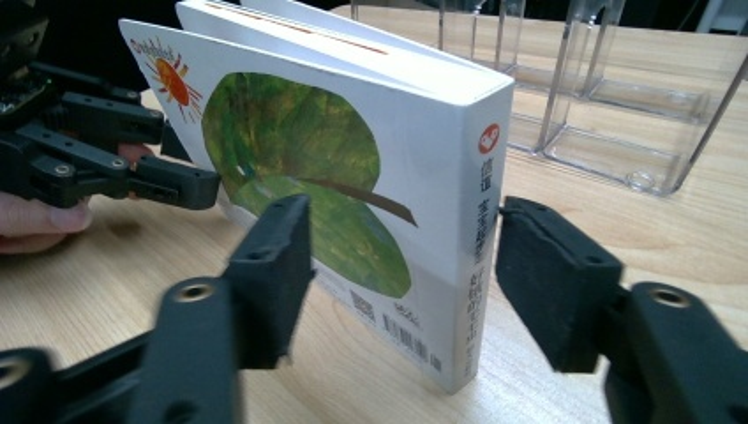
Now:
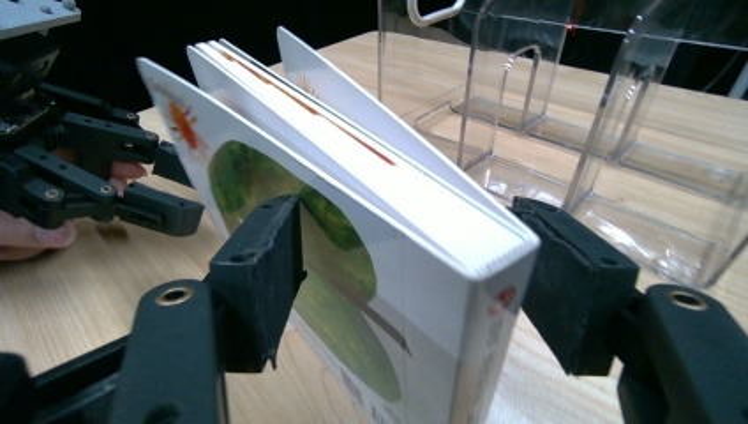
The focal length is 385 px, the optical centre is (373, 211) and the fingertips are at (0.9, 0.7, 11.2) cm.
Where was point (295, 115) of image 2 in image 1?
[290, 35]
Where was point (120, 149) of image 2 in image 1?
[125, 129]
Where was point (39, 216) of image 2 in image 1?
[52, 194]
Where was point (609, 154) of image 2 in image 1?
[577, 91]
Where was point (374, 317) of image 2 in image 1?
[380, 203]
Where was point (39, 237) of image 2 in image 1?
[55, 222]
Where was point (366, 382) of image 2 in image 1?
[375, 288]
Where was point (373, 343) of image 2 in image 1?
[381, 235]
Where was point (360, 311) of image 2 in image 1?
[367, 204]
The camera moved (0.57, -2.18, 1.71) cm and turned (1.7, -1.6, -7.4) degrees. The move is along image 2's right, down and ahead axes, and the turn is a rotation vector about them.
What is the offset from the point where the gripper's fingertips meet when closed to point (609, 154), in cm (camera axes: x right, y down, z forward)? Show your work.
Same point in image 1: (577, 91)
Lens distortion: small
Without the rotation = (577, 91) rotated by (-1.7, 1.6, 7.4) degrees = (603, 130)
Parallax in y = 130 - 154 = -24 px
Pixels from centre = 130 - 211 = -81 px
Depth = (focal length * move down - pixels from centre * move ahead) / parallax = (385 * (-2.18) - (-81) * 1.71) / (-24) = (-839.3 - (-138.51)) / (-24) = -700.79 / (-24) = 29.2 cm
Right of the camera ~ 18.1 cm
Down from the camera ~ -4.4 cm
From the fingertips = (right, down, depth) - fingertips = (18.1, -4.4, 29.2) - (0.9, 0.7, 11.2) = (17.2, -5.1, 18.0) cm
Would the fingertips close on that exact spot? no
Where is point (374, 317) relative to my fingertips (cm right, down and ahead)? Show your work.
Same point in image 1: (380, 203)
Lens distortion: small
Without the rotation = (380, 203) rotated by (-1.7, 1.6, 7.4) degrees = (391, 216)
Parallax in y = 216 - 317 = -101 px
Pixels from centre = 216 - 211 = 5 px
Depth = (focal length * move down - pixels from centre * move ahead) / parallax = (385 * (-2.18) - 5 * 1.71) / (-101) = (-839.3 - 8.55) / (-101) = -847.85 / (-101) = 8.4 cm
Right of the camera = (x - centre x) * depth / focal length = (374 - 373) * 8.4 / 385 = 0.0 cm
Down from the camera = (y - centre y) * depth / focal length = (317 - 211) * 8.4 / 385 = 2.3 cm
From the fingertips = (right, down, depth) - fingertips = (0.0, 2.3, 8.4) - (0.9, 0.7, 11.2) = (-0.9, 1.6, -2.8) cm
Would the fingertips close on that exact spot? maybe
